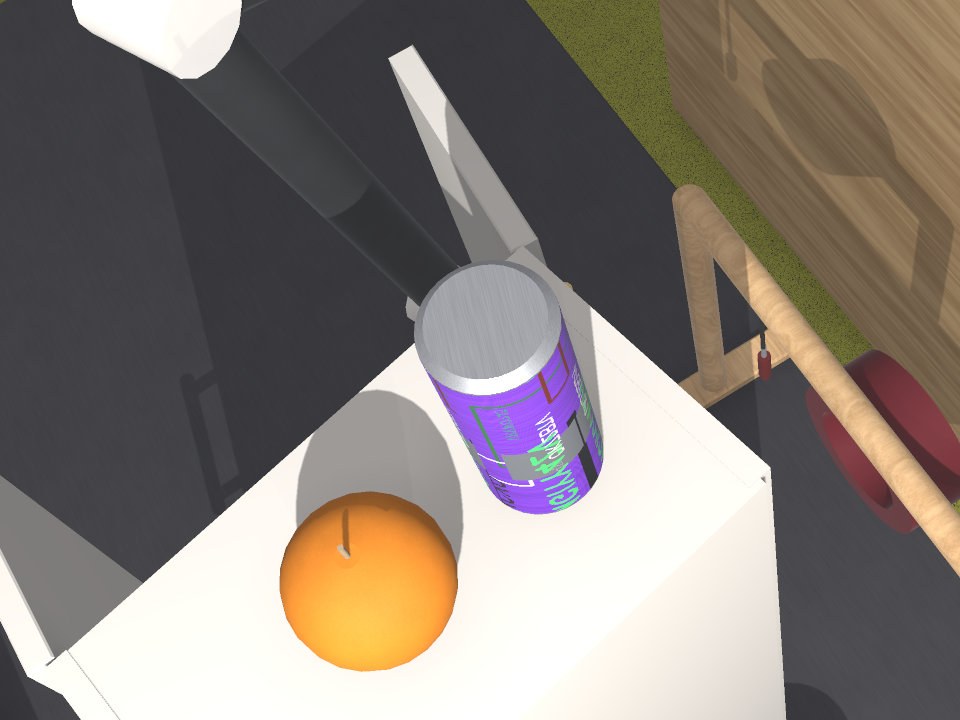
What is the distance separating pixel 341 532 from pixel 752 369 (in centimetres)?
77.3

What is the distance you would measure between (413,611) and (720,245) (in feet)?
1.62

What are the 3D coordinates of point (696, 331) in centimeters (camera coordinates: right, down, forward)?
(17.0, -2.2, 121.0)

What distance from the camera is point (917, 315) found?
2.06 metres

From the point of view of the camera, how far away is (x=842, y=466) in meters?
1.07

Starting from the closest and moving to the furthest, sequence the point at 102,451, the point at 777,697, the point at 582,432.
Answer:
the point at 582,432 < the point at 777,697 < the point at 102,451

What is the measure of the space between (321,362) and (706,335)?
37.8 centimetres

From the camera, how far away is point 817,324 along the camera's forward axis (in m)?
2.34

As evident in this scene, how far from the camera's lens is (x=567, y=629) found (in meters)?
0.63

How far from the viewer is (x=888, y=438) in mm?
938

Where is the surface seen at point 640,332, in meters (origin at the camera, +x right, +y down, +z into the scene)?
(0.141, -0.024, 1.359)

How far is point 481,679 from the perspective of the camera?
626 millimetres

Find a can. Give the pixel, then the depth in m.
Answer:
[511, 384], 0.534 m

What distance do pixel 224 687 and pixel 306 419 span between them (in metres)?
0.75

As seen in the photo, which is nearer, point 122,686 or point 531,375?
point 531,375

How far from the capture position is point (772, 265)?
2.40m

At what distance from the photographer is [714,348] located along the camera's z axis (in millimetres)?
1234

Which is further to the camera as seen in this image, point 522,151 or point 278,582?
point 522,151
